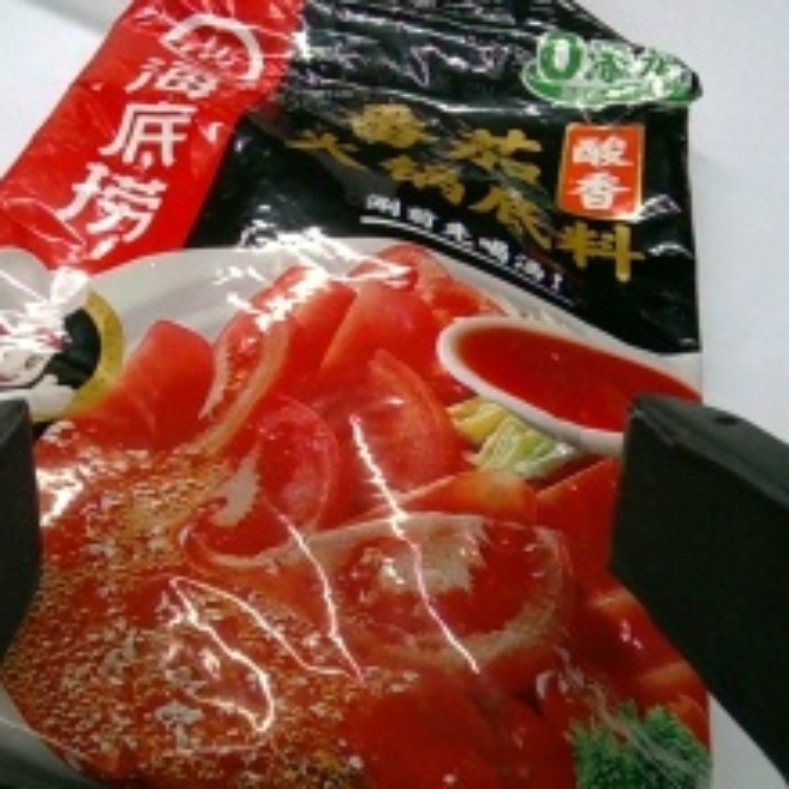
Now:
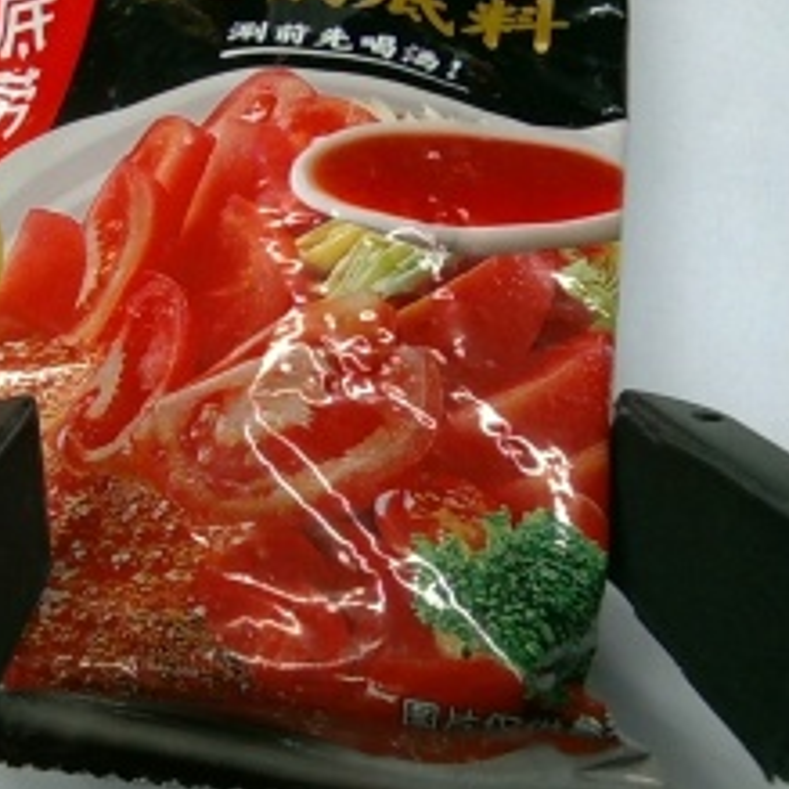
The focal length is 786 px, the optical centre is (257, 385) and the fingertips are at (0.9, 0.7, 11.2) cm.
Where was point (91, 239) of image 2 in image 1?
[222, 359]
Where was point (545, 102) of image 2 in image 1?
[632, 326]
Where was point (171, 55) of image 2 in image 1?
[305, 207]
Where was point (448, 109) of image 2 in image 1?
[560, 317]
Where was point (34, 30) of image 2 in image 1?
[161, 145]
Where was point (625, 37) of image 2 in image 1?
[694, 277]
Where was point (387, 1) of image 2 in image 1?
[495, 210]
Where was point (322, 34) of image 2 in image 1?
[447, 225]
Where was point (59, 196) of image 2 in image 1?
[188, 312]
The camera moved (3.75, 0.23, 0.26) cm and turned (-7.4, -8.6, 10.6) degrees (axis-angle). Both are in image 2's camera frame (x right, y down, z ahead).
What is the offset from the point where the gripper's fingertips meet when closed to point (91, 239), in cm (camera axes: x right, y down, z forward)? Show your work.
Same point in image 1: (222, 359)
Lens distortion: small
With the camera's turn undone = (222, 359) rotated by (7.4, 8.6, -10.6) degrees = (326, 252)
Disparity in x = 326 − 91 = 235 px
Pixels from centre = 326 − 257 = 69 px
Depth = (focal length × move right − pixels from centre × move ahead) ÷ disparity = (786 × 3.75 − 69 × 0.26) ÷ 235 = (2947.5 − 17.94) ÷ 235 = 2929.56 ÷ 235 = 12.5 cm
Right of the camera = (x − centre x) × depth ÷ focal length = (91 − 257) × 12.5 ÷ 786 = -2.6 cm
Down from the camera = (y − centre y) × depth ÷ focal length = (239 − 385) × 12.5 ÷ 786 = -2.3 cm
From the fingertips = (right, down, depth) − fingertips = (-2.6, -2.3, 12.5) − (0.9, 0.7, 11.2) = (-3.5, -3.0, 1.3) cm
Is that point where the fingertips would close? no
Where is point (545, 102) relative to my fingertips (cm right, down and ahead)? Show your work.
Same point in image 1: (632, 326)
Lens distortion: small
With the camera's turn undone = (632, 326) rotated by (7.4, 8.6, -10.6) degrees = (771, 124)
Disparity in x = 771 − 545 = 226 px
Pixels from centre = 771 − 257 = 514 px
Depth = (focal length × move right − pixels from centre × move ahead) ÷ disparity = (786 × 3.75 − 514 × 0.26) ÷ 226 = (2947.5 − 133.64) ÷ 226 = 2813.86 ÷ 226 = 12.5 cm
Right of the camera = (x − centre x) × depth ÷ focal length = (545 − 257) × 12.5 ÷ 786 = 4.6 cm
Down from the camera = (y − centre y) × depth ÷ focal length = (102 − 385) × 12.5 ÷ 786 = -4.5 cm
From the fingertips = (right, down, depth) − fingertips = (4.6, -4.5, 12.5) − (0.9, 0.7, 11.2) = (3.7, -5.2, 1.3) cm
Is that point where the fingertips would close? no
